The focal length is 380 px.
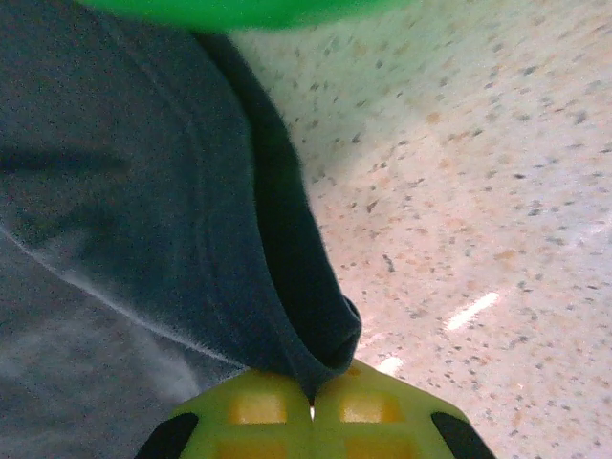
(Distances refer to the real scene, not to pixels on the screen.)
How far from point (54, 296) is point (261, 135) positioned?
0.360 feet

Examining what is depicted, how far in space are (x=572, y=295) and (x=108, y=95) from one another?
0.636ft

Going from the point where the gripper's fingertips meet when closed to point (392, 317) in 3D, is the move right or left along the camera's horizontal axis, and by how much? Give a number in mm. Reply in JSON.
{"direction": "right", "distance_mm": 34}

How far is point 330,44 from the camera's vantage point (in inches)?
5.14

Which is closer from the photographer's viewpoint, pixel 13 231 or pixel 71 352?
pixel 13 231

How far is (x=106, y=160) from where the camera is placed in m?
0.14

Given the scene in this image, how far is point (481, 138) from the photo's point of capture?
136mm

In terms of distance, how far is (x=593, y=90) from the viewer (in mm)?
131

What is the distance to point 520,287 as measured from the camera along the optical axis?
0.490 feet

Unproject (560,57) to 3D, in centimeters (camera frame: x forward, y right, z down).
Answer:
(12.9, 8.8, -6.1)

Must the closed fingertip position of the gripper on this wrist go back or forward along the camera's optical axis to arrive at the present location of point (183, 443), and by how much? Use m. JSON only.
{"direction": "back", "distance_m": 0.038}

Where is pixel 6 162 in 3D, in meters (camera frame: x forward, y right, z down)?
(0.137, -0.112, -0.026)

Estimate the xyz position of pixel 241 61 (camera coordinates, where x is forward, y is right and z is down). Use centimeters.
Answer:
(13.3, -2.4, -6.1)

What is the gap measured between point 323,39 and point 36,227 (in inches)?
4.93

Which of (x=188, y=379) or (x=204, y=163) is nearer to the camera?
(x=204, y=163)

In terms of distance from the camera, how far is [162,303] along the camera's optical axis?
0.460 ft

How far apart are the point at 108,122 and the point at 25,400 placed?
12.9cm

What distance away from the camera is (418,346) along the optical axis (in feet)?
0.52

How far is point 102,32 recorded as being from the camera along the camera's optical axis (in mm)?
130

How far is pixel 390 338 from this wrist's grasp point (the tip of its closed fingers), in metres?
0.07

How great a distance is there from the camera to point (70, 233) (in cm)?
13.9

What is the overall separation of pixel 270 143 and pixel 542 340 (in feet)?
0.45

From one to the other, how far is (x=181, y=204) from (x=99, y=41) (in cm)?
6.3

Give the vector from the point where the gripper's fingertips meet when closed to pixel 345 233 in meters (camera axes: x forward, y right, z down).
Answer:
(0.054, 0.014, -0.034)

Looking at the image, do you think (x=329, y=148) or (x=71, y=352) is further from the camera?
(x=71, y=352)
